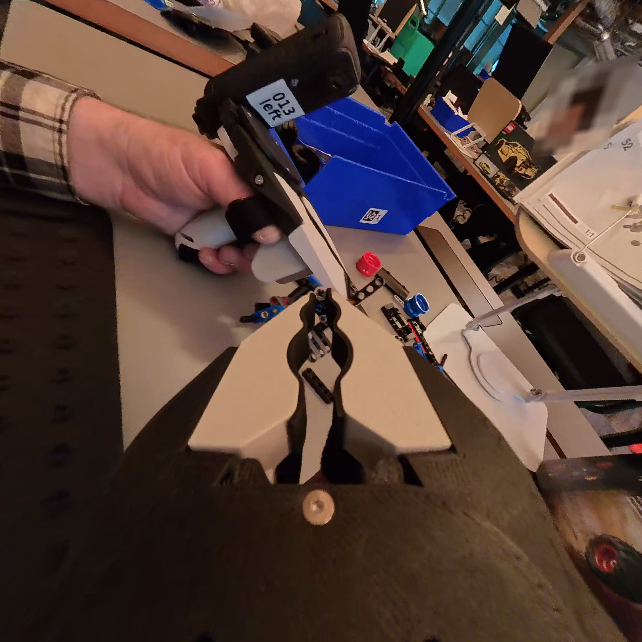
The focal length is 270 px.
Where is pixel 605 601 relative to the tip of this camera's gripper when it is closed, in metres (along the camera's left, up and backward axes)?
(-0.280, -0.292, -0.114)

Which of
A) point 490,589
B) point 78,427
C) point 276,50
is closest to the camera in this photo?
point 490,589

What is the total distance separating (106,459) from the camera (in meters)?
0.147

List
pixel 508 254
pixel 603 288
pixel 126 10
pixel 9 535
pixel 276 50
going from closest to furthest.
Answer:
pixel 9 535 → pixel 276 50 → pixel 603 288 → pixel 126 10 → pixel 508 254

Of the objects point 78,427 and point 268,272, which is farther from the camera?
point 268,272

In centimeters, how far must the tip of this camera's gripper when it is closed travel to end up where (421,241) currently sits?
48.5

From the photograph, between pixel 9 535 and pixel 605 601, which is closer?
pixel 9 535

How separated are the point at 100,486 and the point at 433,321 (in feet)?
1.305

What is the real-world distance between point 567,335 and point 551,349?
0.084 meters

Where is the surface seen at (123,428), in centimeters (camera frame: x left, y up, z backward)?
(12.4, -6.7, -16.9)

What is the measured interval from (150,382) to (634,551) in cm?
44.0

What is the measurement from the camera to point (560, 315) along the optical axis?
1169mm

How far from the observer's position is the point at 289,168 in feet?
0.701

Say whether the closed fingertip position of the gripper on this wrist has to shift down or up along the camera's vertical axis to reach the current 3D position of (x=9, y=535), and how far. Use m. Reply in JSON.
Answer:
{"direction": "down", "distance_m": 0.107}

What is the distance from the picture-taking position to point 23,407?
0.138 m

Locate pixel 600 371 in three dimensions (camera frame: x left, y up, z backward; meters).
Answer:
(-1.102, -0.199, -1.062)

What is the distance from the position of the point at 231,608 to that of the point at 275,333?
7.2 centimetres

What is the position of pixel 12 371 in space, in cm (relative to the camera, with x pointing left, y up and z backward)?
(16.4, -2.7, -14.3)

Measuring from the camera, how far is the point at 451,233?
26.14 inches

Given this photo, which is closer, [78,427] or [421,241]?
[78,427]

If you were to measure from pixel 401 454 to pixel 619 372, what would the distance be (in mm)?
1476

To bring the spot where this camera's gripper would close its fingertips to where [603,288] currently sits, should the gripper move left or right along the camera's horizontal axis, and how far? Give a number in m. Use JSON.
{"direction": "right", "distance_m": 0.262}

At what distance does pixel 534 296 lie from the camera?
1.038 feet

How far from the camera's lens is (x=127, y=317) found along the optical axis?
20.4 centimetres

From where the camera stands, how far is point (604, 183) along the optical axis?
0.269 m

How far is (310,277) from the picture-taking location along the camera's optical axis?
0.214 metres

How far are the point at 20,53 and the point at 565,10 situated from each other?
8309 millimetres
